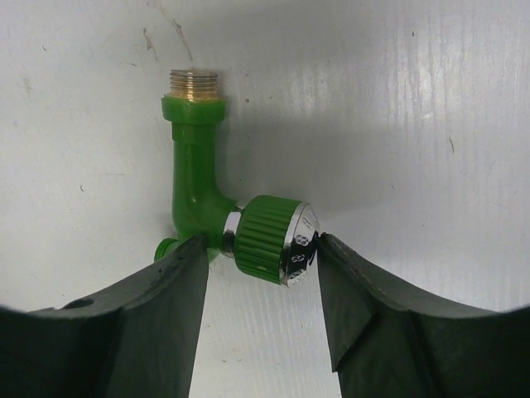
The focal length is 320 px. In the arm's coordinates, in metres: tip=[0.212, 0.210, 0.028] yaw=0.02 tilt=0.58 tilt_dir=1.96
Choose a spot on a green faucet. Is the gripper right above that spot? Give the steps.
Green faucet: pixel (269, 235)
Going straight down, the gripper lands at: (263, 241)
Gap right in the picture ≈ 0.006 m
Gap up in the picture ≈ 0.010 m
Picture right, in the arm's axes = (cos(yaw), sin(yaw)) = (cos(0.02), sin(0.02)) = (1.000, 0.020)
Picture up, in the arm's axes = (-sin(yaw), cos(yaw)) = (-0.020, 1.000)
Move = gap right * picture right + gap up * picture up = 0.006 * (1.000, 0.020) + 0.010 * (-0.020, 1.000) = (0.006, 0.010) m
New position = tip + move = (0.212, 0.210) + (0.006, 0.010) = (0.218, 0.220) m
Distance to move = sqrt(0.006^2 + 0.010^2) = 0.012 m
Lined up (within 0.02 m)? 0.012 < 0.02, so yes
